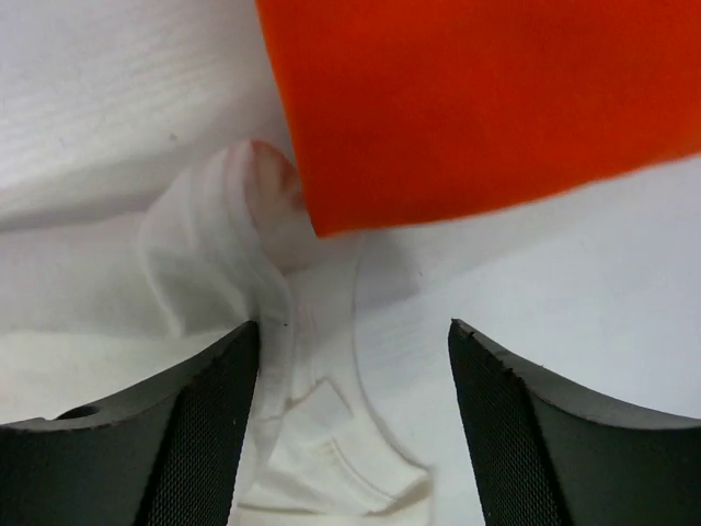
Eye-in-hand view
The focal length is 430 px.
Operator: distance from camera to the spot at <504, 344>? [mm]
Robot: 189 mm
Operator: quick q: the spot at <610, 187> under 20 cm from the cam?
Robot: Yes
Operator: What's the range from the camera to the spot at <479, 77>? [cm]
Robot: 8.8 cm
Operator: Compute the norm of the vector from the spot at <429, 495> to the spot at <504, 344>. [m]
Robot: 0.094 m
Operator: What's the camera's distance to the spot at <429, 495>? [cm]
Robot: 22.1 cm
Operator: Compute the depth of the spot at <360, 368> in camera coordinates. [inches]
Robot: 6.9 in
